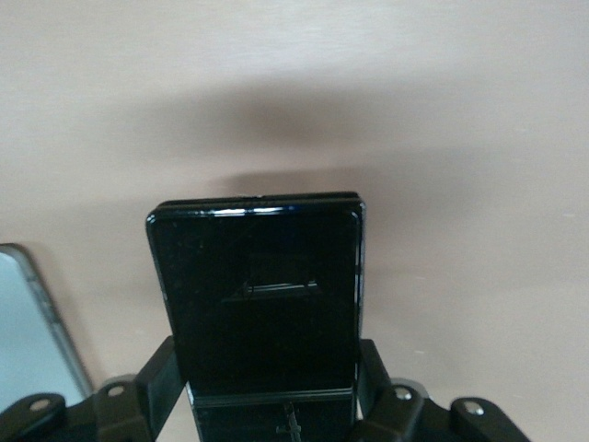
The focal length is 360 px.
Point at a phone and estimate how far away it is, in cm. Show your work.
Pixel: (260, 272)
Edge pixels: (168, 317), (360, 317)
Size in the image = 360 - 168 = 192 px
Actual size: about 7.0 cm
Depth = focal length * actual size / size in the image = 360 * 7.0 / 192 = 13.1 cm
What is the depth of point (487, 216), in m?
0.191
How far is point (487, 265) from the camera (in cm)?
20.2
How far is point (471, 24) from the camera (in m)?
0.157
